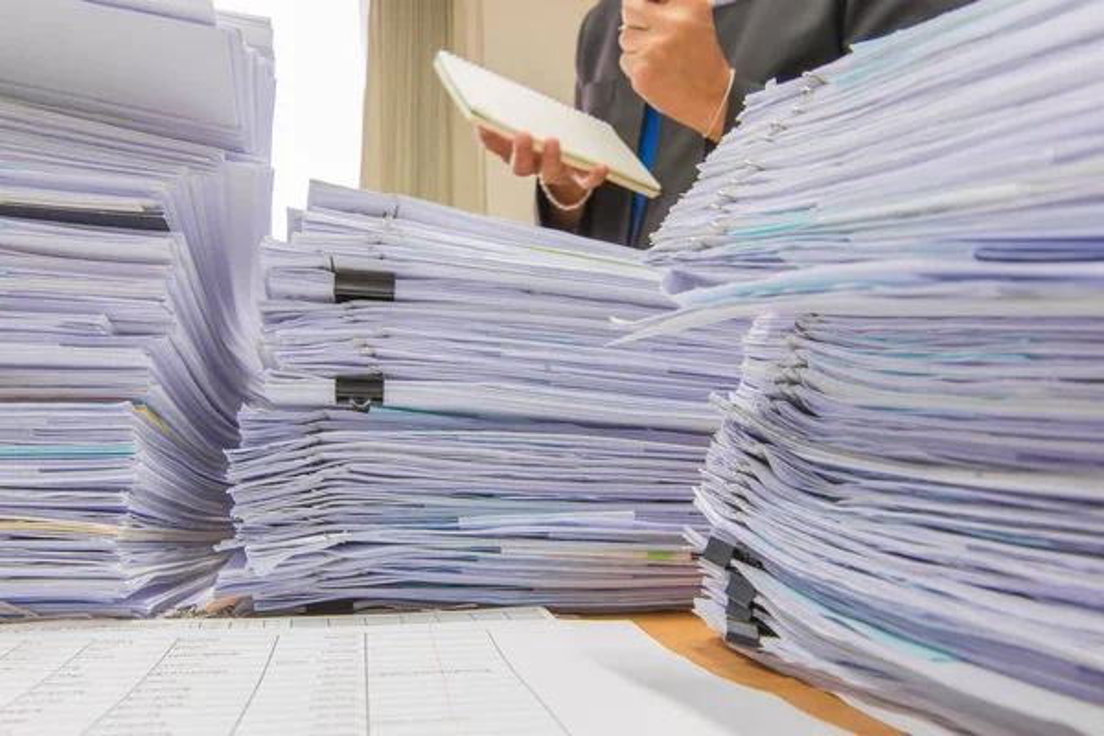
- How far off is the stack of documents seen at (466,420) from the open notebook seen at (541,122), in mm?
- The distance is about 375 mm.
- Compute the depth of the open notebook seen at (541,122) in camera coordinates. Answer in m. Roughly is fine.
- 1.01 m.
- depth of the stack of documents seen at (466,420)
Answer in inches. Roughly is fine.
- Estimated at 28 in.
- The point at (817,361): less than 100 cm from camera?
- Yep
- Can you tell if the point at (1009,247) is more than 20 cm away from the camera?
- Yep
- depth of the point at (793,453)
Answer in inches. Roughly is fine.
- I'd estimate 23 in.
